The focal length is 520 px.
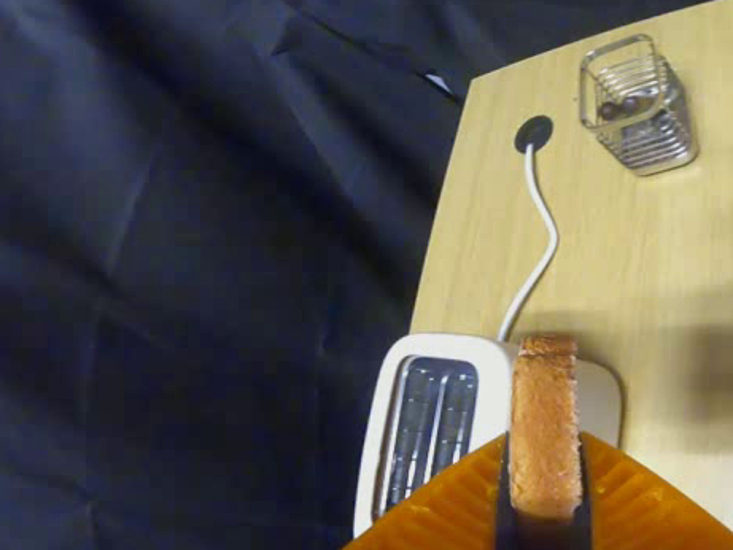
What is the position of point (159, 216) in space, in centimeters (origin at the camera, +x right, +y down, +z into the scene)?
(-34.4, -9.5, 80.2)

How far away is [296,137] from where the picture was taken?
0.94 m

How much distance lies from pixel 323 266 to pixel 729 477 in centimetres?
75.6

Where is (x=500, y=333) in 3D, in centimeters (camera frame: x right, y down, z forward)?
(13.3, 6.9, 51.4)

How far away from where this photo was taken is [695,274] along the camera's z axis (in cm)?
35.9

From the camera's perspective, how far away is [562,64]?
58.7 cm

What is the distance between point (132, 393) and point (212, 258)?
28.1 cm

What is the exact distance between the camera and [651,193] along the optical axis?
0.42m

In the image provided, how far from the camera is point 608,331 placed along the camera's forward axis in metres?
0.41

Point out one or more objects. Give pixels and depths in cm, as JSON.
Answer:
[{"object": "bread slice", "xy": [544, 423], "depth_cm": 11.2}, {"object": "toaster", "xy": [428, 417], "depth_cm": 34.3}]

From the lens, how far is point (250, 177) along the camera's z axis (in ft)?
2.92

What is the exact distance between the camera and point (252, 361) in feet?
2.74

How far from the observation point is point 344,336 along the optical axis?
3.042 ft

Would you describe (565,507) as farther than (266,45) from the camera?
No

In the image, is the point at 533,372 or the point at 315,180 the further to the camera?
the point at 315,180

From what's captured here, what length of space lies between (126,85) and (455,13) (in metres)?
0.60

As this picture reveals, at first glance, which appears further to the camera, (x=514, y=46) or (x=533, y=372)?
(x=514, y=46)

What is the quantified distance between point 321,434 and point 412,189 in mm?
561
